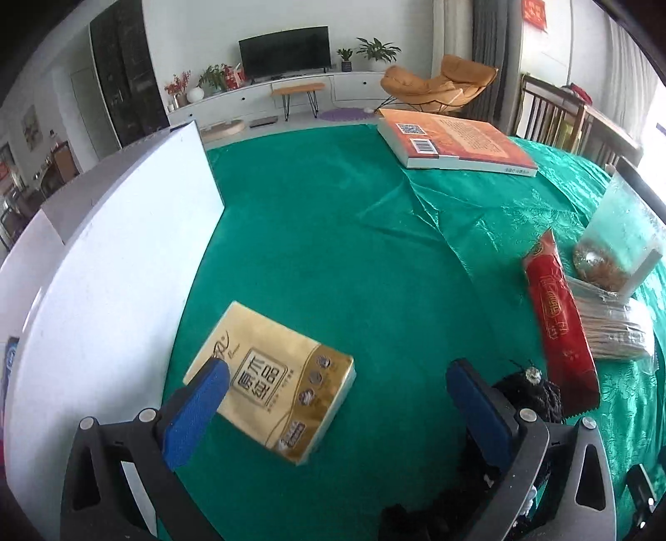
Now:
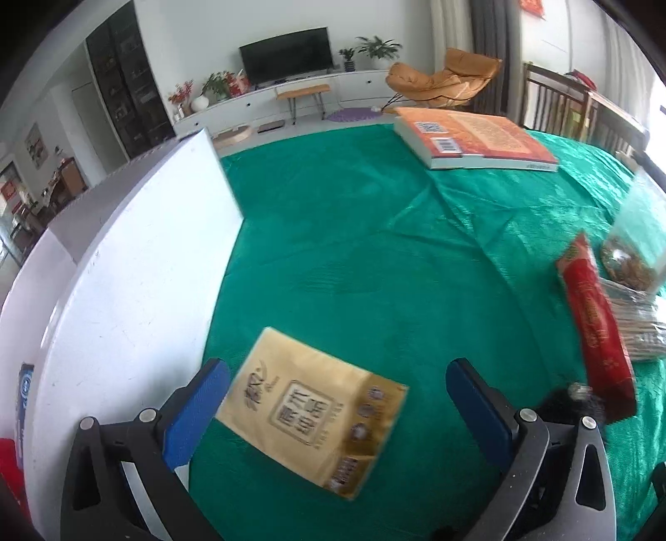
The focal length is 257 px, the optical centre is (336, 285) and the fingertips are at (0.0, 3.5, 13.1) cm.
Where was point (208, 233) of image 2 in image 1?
[188, 218]
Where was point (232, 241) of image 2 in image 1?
[213, 227]
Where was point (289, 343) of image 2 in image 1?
[251, 314]
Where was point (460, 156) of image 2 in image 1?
[436, 157]
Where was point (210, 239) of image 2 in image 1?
[190, 224]
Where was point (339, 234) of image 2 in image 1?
[311, 223]
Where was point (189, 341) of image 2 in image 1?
[165, 317]
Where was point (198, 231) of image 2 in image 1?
[179, 216]
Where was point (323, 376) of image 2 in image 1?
[278, 345]
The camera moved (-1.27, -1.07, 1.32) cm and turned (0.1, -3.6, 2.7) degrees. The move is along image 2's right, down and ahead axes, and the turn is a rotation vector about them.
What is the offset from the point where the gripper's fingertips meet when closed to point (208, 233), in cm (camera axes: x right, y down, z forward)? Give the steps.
Same point in image 1: (188, 218)
Lens distortion: too large to triangulate
Depth: about 16.8 cm
Right of the camera: about -9.3 cm
Down from the camera: about -3.8 cm
From the fingertips = (right, down, depth) - fingertips = (-9.3, -3.8, 16.8) - (0.0, 3.5, 13.1) = (-9.3, -7.3, 3.7) cm
Is that point where the fingertips would close? no
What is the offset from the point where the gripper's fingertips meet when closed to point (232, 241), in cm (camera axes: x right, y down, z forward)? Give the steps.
Same point in image 1: (213, 227)
Lens distortion: too large to triangulate
Depth: about 20.6 cm
Right of the camera: about -8.9 cm
Down from the camera: about -3.7 cm
From the fingertips = (right, down, depth) - fingertips = (-8.9, -3.7, 20.6) - (0.0, 3.5, 13.1) = (-8.9, -7.2, 7.5) cm
Is that point where the fingertips would close? no
